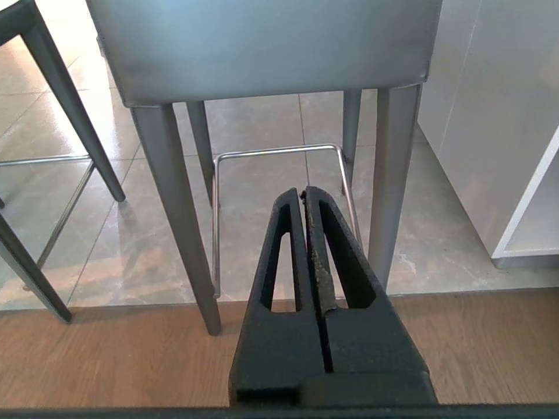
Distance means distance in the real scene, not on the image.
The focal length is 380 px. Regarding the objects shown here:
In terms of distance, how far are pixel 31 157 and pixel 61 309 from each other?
68.1 centimetres

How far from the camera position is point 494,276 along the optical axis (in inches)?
32.80

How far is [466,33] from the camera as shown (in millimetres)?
807

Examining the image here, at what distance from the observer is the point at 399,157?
52.9cm

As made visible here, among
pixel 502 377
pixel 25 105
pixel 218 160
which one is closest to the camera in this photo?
pixel 502 377

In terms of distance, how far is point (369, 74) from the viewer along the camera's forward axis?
1.459 feet

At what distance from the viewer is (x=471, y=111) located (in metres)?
0.805

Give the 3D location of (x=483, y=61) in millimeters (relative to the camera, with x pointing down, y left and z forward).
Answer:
(-292, -399, 744)

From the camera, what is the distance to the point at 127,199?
1.068m

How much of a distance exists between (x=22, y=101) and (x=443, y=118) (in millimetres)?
1584

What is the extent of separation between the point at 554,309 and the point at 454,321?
213 mm

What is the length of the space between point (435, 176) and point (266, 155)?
0.505 m

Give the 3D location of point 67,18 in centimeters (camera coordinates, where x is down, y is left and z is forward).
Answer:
(-116.3, 129.6, 223.9)

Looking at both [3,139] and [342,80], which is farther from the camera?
[3,139]

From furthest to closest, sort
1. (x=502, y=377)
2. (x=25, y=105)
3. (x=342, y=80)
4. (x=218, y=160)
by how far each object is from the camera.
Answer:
(x=25, y=105)
(x=218, y=160)
(x=502, y=377)
(x=342, y=80)

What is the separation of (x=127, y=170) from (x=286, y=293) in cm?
66.3

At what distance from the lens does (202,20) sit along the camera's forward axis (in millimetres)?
381

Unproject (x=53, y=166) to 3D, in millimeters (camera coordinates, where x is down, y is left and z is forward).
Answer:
(-137, 730, 1185)

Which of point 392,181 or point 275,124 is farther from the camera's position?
point 275,124

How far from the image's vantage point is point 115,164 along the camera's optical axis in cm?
118.5

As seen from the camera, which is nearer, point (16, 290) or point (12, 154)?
point (16, 290)

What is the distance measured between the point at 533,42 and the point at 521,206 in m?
0.266

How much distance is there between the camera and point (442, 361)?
0.704 m
